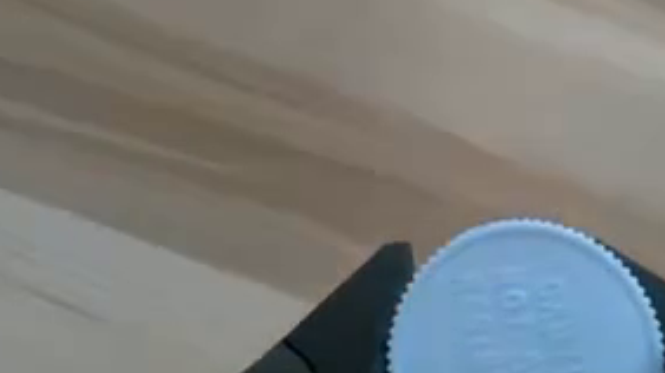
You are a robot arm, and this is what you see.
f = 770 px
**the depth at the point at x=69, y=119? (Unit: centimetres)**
Along the camera's viewing axis, the point at x=69, y=119 is 19.9 centimetres out.

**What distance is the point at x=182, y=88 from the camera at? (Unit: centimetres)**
The z-distance from the camera to the point at x=182, y=88 is 20.2 centimetres.

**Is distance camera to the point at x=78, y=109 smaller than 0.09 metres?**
No.

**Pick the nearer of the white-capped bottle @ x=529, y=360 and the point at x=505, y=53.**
Of the point at x=505, y=53 and the white-capped bottle @ x=529, y=360, the one nearer the lens is the white-capped bottle @ x=529, y=360.

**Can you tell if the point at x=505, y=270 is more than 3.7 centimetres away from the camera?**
Yes.

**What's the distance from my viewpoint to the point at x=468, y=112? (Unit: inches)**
The point at x=468, y=112 is at a depth of 7.8 inches.

